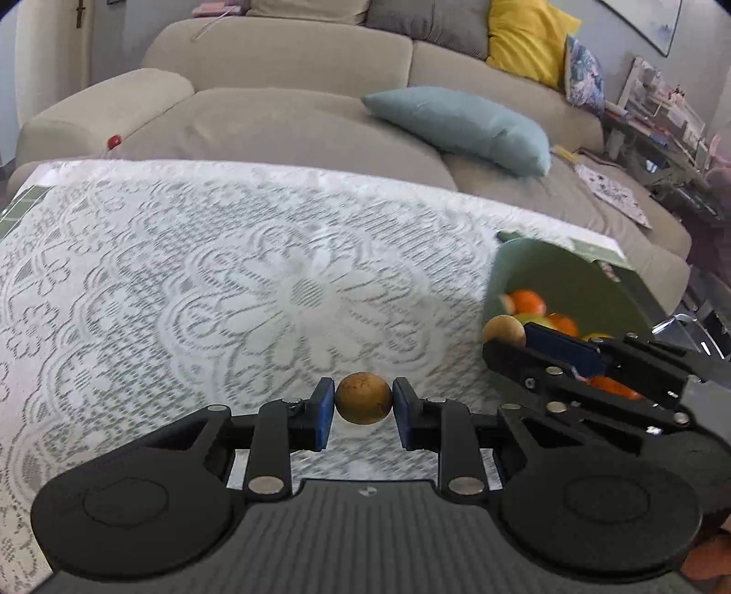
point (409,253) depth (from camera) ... 387 millimetres
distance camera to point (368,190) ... 477 millimetres
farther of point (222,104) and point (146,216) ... point (222,104)
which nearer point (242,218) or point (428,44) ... point (242,218)
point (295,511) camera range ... 51 millimetres
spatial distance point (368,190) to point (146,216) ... 307 millimetres
